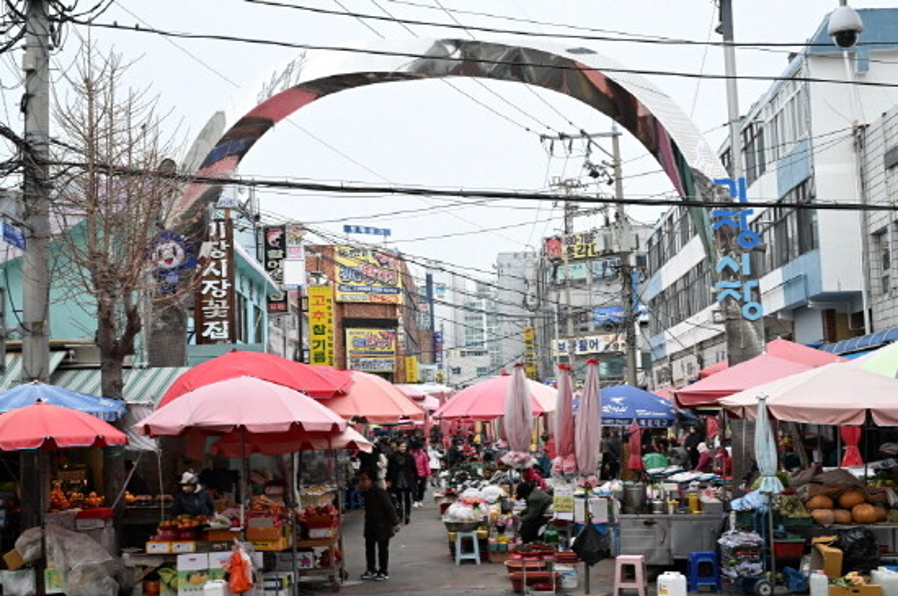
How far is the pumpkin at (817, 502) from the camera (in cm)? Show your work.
Edge pixels: (805, 504), (833, 501)
Actual span ~ 38.2 cm
Span in pixels = sqrt((833 - 805)**2 + (504 - 501)**2) = 28 px
Focal length ~ 1150 px
Distance from the camera = focal length * actual span / span in pixels = 1150 * 38.2 / 28 = 1568.9 cm
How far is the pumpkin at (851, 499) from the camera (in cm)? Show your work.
Edge pixels: (838, 500), (865, 500)
Actual span ~ 37.2 cm
Span in pixels = 865 - 838 = 27 px
Distance from the camera = focal length * actual span / span in pixels = 1150 * 37.2 / 27 = 1584.4 cm
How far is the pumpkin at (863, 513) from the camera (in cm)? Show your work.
Edge pixels: (850, 513), (880, 513)
Actual span ~ 39.9 cm
Span in pixels = 880 - 850 = 30 px
Distance from the camera = focal length * actual span / span in pixels = 1150 * 39.9 / 30 = 1529.5 cm
